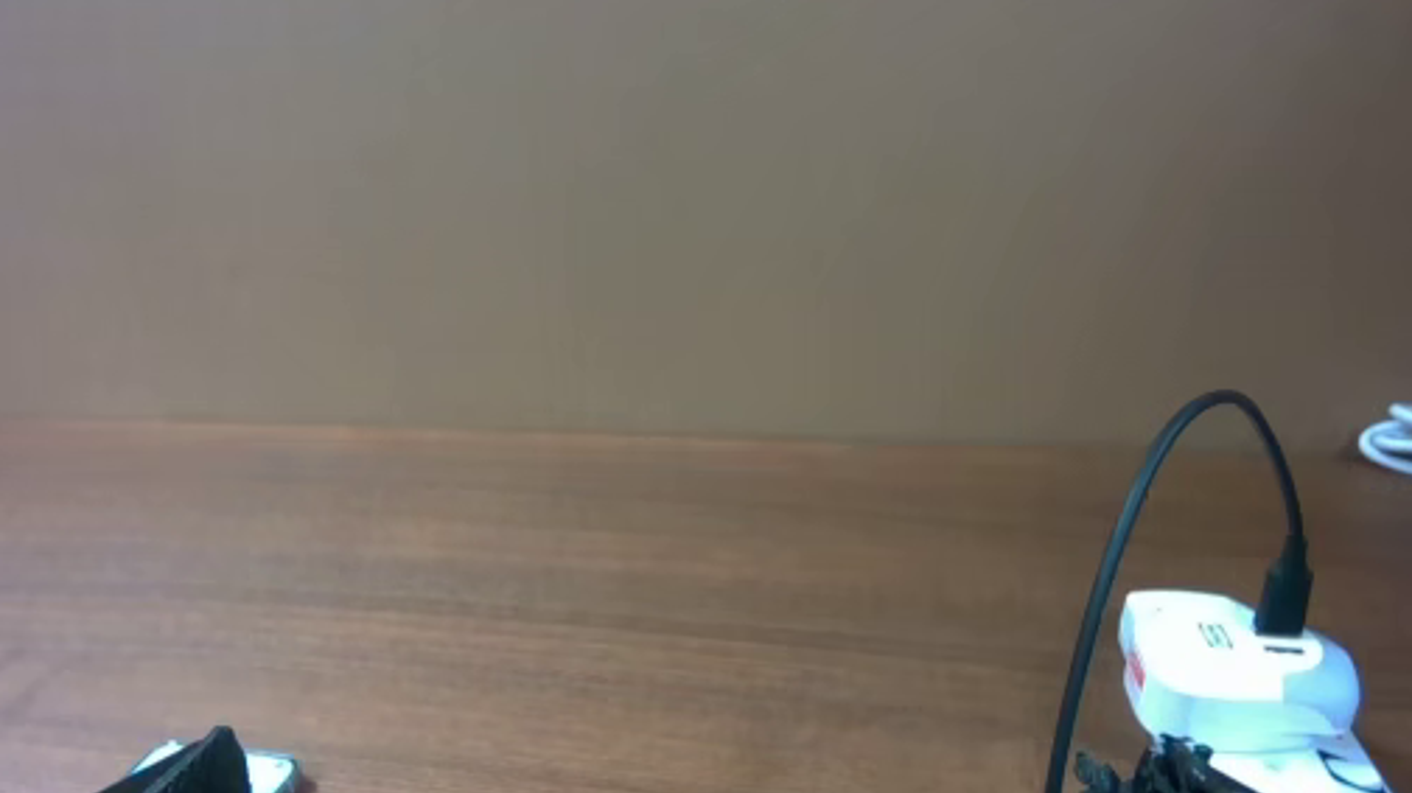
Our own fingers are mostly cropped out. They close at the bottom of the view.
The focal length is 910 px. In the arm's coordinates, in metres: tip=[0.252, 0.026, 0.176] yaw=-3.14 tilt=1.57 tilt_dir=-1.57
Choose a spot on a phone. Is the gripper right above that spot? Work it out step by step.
Phone: at (270, 766)
Spot straight below the gripper: below the image
Error right in the image ≈ -0.170 m
Error up in the image ≈ 0.194 m
Image right, in the arm's axes = (cos(yaw), sin(yaw)) = (cos(-3.14), sin(-3.14)) = (-1.000, -0.002)
Image up, in the arm's axes = (-sin(yaw), cos(yaw)) = (0.002, -1.000)
Move = error right · image right + error up · image up = -0.170 · (-1.000, -0.002) + 0.194 · (0.002, -1.000) = (0.170, -0.194) m
Target = tip + move = (0.252, 0.026) + (0.170, -0.194) = (0.422, -0.168) m
Length of the move = √(0.170² + (-0.194)²) = 0.258 m
Lined up (within 0.02 m)? 0.258 ≥ 0.02, so no
